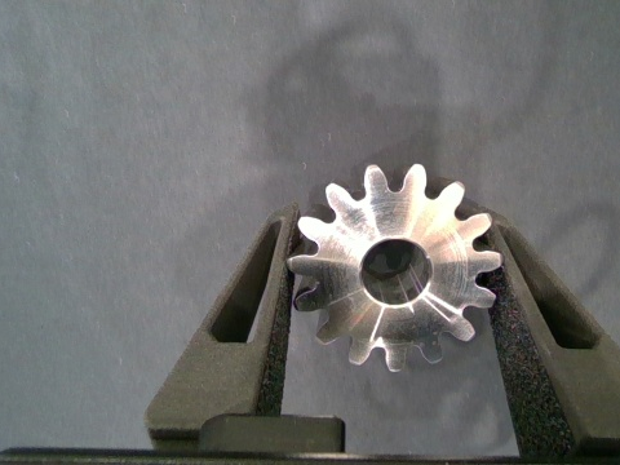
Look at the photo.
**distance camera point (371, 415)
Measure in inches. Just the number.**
6.4

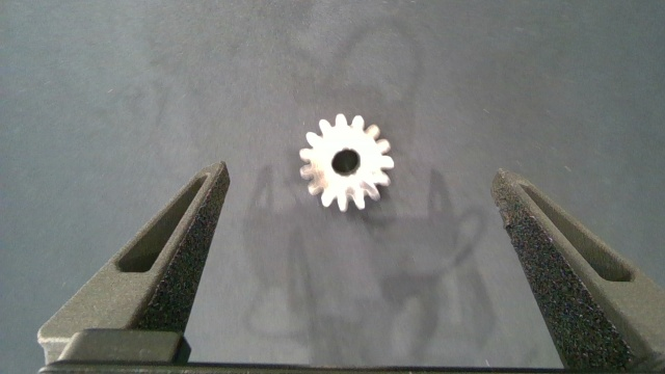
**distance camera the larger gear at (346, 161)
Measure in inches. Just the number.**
7.5

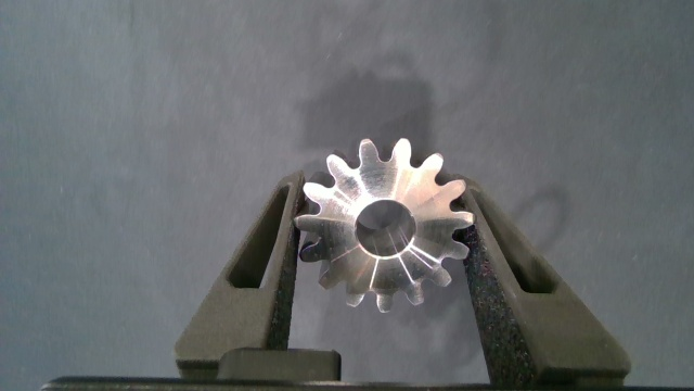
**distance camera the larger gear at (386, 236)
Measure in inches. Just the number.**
4.4

